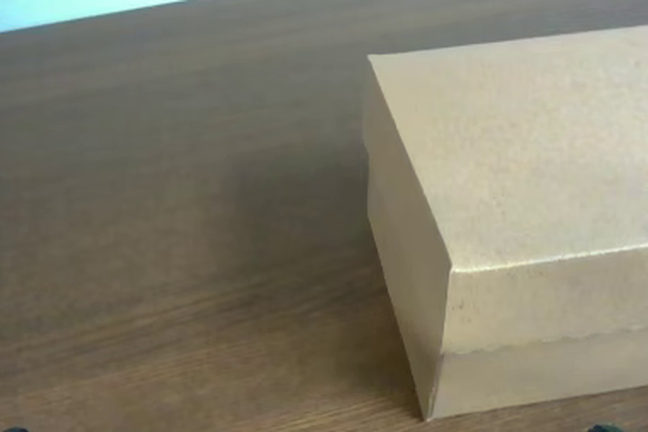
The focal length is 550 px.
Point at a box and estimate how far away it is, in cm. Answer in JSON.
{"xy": [616, 167], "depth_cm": 18.6}
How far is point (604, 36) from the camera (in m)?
0.249
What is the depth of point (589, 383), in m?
0.233
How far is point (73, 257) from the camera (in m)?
0.316
